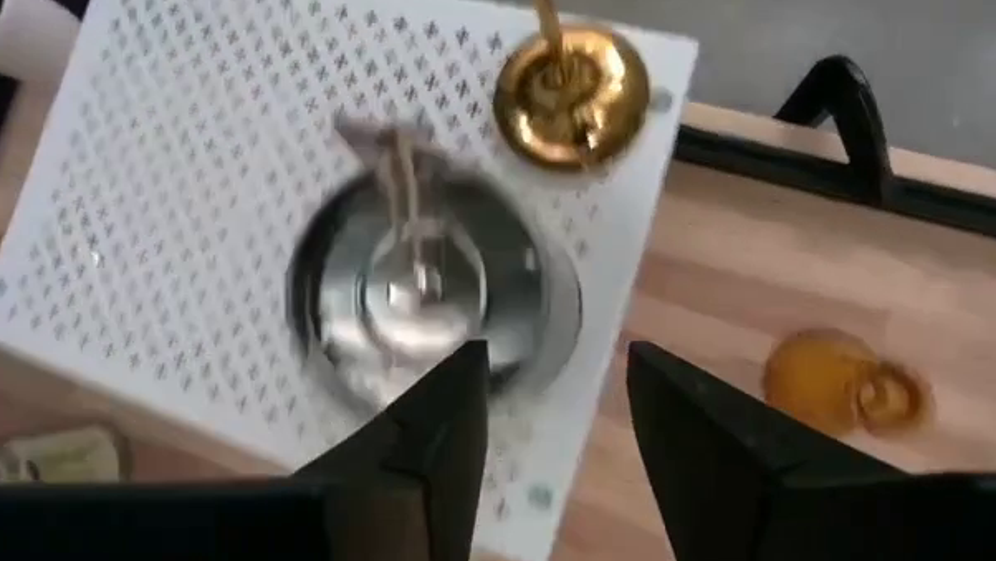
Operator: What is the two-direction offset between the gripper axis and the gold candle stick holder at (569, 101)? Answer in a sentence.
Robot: The end effector points straight at the gold candle stick holder after shifting 11mm right and 44mm up.
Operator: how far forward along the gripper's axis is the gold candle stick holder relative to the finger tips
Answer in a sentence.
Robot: Moving straight along its axis, the tool tip reaches the level of the gold candle stick holder after 131mm.
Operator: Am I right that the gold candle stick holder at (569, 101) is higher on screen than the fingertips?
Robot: Yes.
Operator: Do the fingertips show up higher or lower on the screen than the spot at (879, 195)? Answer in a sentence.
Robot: In the shot, the fingertips appear lower than the spot at (879, 195).
